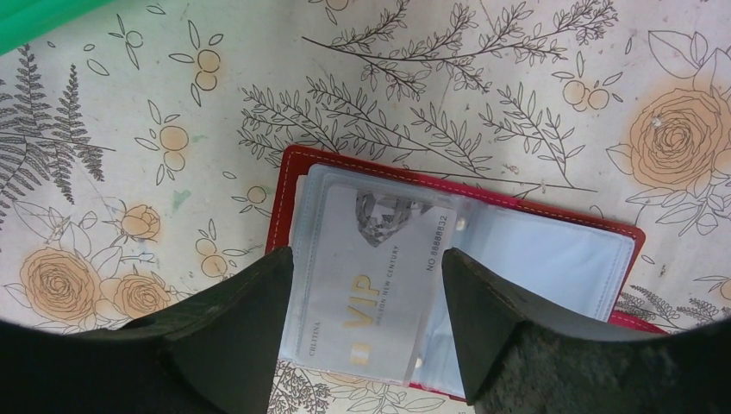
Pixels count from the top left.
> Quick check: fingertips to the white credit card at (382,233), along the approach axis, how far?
About 0.011m.
